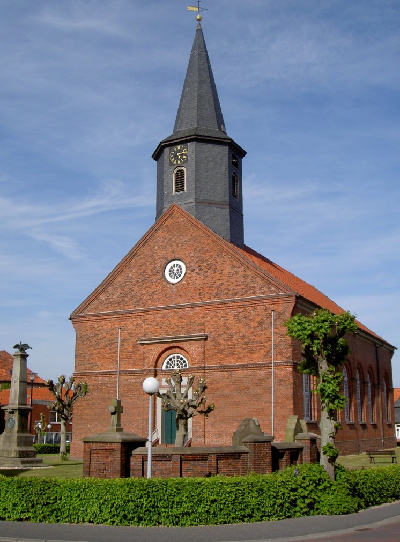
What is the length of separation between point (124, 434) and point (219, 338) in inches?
542

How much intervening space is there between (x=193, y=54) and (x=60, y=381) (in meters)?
20.7

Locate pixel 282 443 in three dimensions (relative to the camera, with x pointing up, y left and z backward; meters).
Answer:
(-4.77, -2.28, -16.41)

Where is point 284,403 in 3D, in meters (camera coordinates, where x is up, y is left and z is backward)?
(-5.87, -3.74, -26.26)

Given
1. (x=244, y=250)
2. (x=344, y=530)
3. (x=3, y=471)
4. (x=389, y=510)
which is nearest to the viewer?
(x=344, y=530)

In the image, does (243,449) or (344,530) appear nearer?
(344,530)

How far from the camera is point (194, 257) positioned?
99.7 ft

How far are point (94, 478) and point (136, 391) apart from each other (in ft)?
55.5

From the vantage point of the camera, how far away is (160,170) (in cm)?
3347

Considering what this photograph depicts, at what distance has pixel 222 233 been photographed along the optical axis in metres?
31.2

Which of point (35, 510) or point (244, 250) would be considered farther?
point (244, 250)

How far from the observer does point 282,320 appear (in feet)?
89.4

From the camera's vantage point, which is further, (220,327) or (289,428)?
(220,327)

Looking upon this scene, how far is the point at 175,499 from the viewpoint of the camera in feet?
39.8

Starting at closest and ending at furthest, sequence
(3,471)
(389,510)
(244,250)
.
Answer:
(389,510) < (3,471) < (244,250)

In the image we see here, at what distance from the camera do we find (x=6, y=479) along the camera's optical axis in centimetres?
1316

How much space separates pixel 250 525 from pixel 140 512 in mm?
2282

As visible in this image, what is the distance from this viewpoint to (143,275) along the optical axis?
3180 cm

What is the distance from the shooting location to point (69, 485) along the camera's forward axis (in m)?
12.5

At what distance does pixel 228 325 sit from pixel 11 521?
17.4 m

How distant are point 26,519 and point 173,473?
358 centimetres

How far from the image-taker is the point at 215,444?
89.2 feet

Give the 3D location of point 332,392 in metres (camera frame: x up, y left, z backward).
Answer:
(-3.24, -3.53, -15.77)
